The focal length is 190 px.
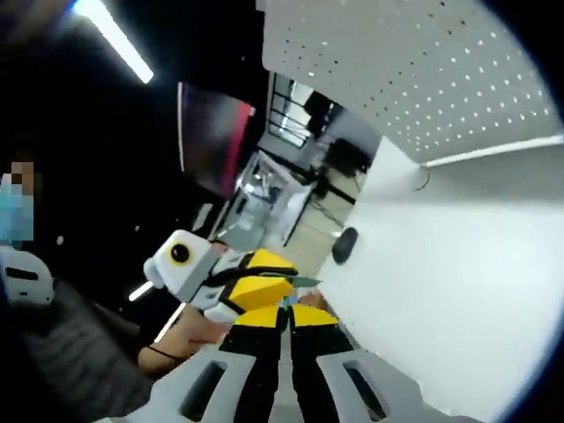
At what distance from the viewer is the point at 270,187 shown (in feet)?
16.154

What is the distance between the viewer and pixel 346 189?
2783mm

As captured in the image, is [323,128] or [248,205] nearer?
[323,128]

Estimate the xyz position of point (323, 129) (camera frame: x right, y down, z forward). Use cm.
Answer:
(55.3, -127.9, 245.3)

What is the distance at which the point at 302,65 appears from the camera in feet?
0.731

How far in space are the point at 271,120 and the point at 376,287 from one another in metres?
5.990

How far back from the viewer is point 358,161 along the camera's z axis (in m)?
2.354

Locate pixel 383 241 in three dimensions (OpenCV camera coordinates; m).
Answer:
(0.199, 0.046, 0.341)

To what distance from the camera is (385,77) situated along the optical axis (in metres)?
0.171

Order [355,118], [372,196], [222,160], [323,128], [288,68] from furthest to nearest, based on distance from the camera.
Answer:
[323,128] > [355,118] > [222,160] > [372,196] > [288,68]

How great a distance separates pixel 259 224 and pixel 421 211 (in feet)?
18.107

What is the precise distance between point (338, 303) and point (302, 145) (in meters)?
5.453

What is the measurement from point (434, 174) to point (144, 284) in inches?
182.68

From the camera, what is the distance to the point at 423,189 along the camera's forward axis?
0.928 feet

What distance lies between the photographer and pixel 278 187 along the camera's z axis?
472.7 cm

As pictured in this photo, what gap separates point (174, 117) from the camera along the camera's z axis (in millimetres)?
2186

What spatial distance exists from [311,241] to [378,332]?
119.95 inches

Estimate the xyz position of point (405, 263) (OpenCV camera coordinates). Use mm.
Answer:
(198, 74, 256)

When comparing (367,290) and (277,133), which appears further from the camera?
(277,133)

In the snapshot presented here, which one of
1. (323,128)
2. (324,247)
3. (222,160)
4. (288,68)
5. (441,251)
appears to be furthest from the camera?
(324,247)

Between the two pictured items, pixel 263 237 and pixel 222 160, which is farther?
pixel 263 237

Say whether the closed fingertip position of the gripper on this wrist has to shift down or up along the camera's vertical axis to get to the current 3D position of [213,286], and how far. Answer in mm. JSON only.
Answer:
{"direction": "down", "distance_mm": 22}

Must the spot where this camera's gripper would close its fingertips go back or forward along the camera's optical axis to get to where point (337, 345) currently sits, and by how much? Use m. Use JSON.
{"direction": "back", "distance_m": 0.066}

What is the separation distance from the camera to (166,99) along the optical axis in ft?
5.798

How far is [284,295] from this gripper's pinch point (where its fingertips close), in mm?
14

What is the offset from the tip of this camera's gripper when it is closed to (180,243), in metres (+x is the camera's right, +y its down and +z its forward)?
(-0.129, -0.027, 0.057)

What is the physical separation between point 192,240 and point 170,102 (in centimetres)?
281.8
